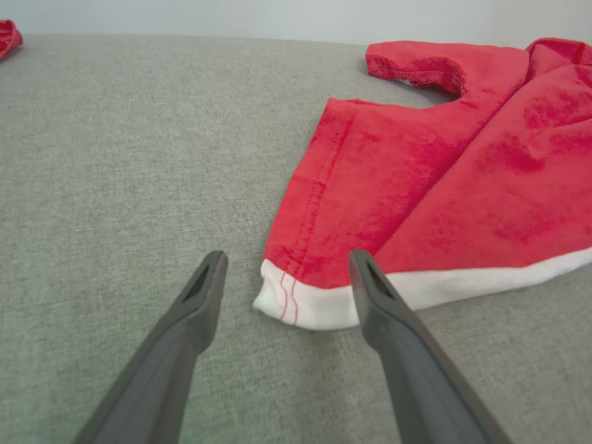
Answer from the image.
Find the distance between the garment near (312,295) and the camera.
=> Approx. 11.6 centimeters.
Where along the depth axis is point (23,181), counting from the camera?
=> Approx. 12.3 centimeters.
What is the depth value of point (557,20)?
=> Approx. 62.7 centimeters.
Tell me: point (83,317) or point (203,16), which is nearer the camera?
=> Point (83,317).
